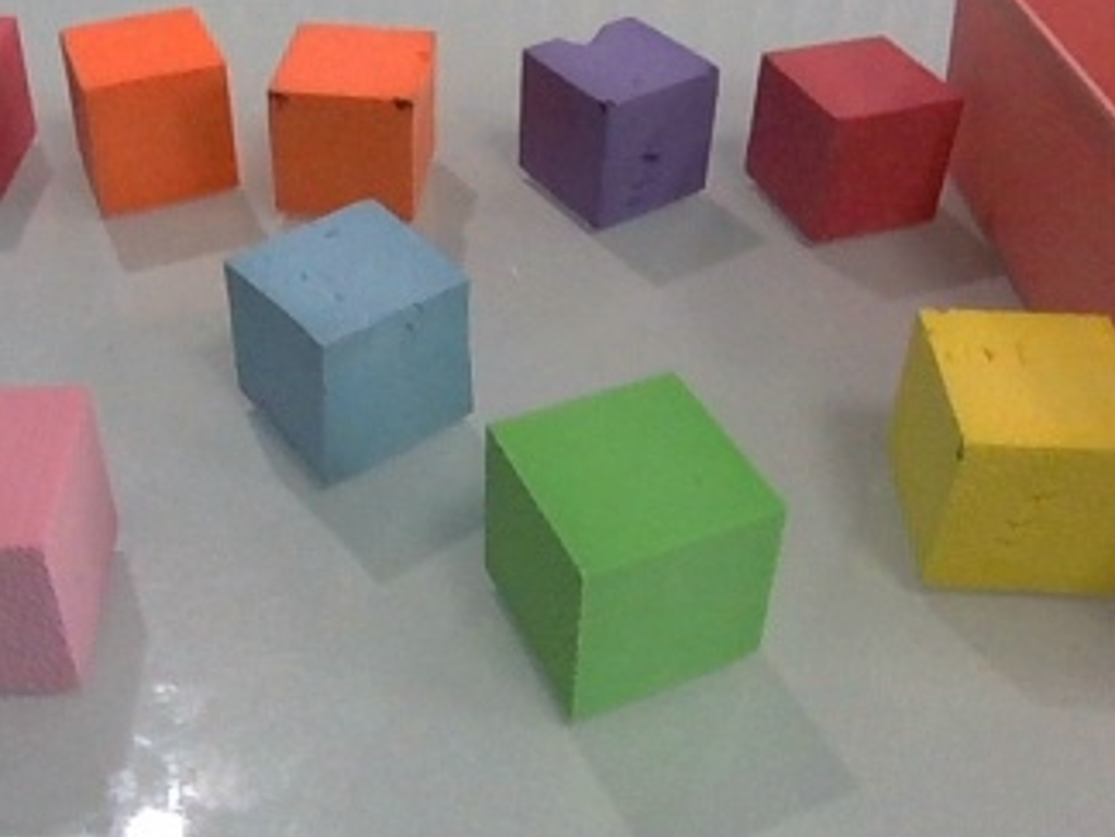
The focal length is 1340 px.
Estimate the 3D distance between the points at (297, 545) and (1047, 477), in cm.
22.7
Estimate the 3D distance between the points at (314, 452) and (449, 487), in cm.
4.6
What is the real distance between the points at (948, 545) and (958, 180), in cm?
21.2
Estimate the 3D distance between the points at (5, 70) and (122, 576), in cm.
25.2
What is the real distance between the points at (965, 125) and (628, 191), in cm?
13.7
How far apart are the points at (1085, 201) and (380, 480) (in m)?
0.270
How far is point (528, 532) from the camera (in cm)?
37.1
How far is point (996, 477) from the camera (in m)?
0.382
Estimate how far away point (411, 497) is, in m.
0.445
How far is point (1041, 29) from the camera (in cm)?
49.5
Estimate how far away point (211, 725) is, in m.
0.371
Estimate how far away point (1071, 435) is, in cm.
38.2
